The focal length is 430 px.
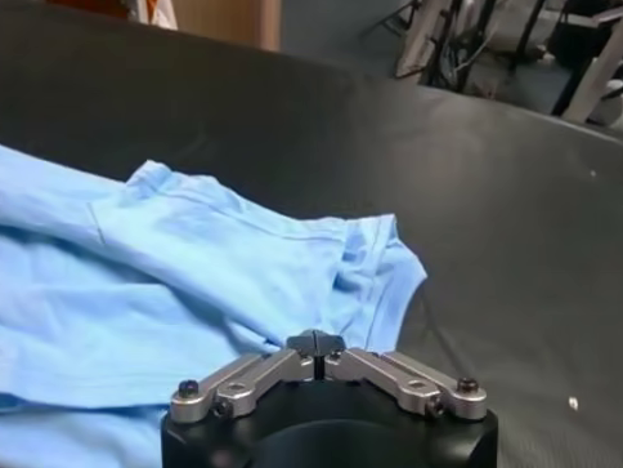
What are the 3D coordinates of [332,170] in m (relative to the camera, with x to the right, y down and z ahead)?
(0.018, -0.055, 0.377)

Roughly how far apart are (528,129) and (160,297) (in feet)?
1.407

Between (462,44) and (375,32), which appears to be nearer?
(462,44)

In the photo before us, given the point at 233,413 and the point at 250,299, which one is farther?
the point at 250,299

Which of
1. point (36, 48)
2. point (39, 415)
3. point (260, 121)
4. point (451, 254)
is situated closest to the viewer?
point (39, 415)

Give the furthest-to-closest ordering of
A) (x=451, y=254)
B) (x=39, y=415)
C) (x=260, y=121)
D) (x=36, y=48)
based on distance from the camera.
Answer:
(x=36, y=48), (x=260, y=121), (x=451, y=254), (x=39, y=415)

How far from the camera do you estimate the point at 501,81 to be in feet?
9.226

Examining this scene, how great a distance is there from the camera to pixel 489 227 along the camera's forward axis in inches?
13.55

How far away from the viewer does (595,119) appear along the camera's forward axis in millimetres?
2353

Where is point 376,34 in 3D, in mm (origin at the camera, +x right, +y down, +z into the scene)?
(487, -1502, 3226)

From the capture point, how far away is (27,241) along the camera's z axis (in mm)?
268

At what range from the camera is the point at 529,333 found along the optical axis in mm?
272

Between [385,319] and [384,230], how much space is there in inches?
2.79

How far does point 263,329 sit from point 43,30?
1.757 ft

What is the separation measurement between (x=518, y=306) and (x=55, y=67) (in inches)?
20.35

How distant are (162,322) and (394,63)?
291.4cm

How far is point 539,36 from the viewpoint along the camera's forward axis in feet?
11.038

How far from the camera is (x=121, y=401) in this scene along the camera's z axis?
226mm

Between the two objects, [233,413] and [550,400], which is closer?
[233,413]

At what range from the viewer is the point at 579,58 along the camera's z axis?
3.180 metres

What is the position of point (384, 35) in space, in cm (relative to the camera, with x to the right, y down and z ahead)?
(54.8, -150.1, 324.7)

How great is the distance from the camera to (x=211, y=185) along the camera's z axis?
30.8 centimetres

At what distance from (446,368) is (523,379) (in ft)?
0.148
